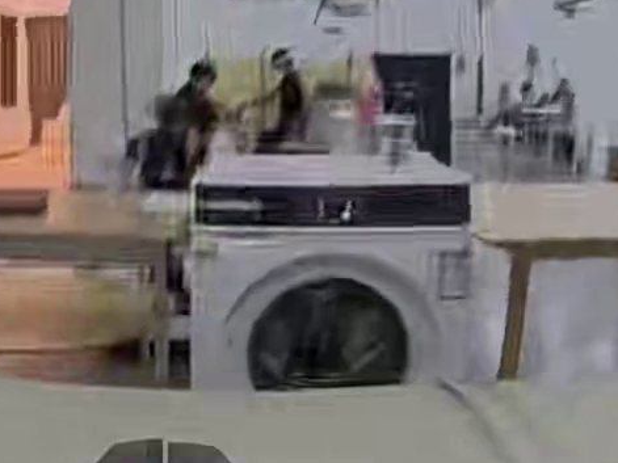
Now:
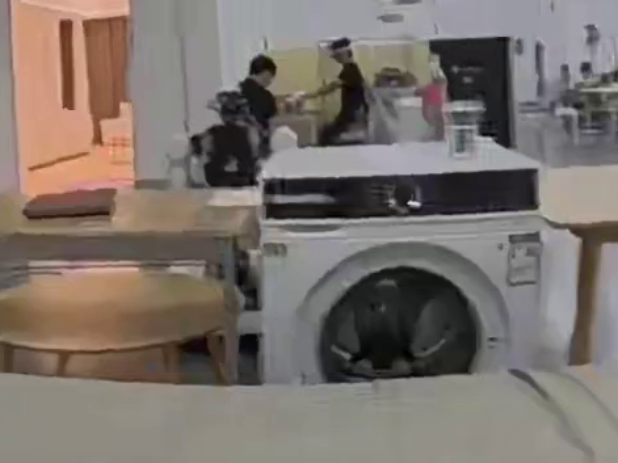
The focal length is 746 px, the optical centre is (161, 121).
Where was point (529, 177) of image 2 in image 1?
[462, 193]
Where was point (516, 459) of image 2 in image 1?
out of view
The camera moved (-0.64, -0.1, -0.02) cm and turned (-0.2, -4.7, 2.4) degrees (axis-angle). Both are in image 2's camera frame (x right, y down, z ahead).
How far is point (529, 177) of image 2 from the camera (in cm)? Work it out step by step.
Match in image 1: (462, 193)
Lens distortion: too large to triangulate
Estimated depth: about 138.3 cm
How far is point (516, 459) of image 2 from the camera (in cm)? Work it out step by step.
Match in image 1: out of view, so can't triangulate
Estimated depth: about 76.6 cm
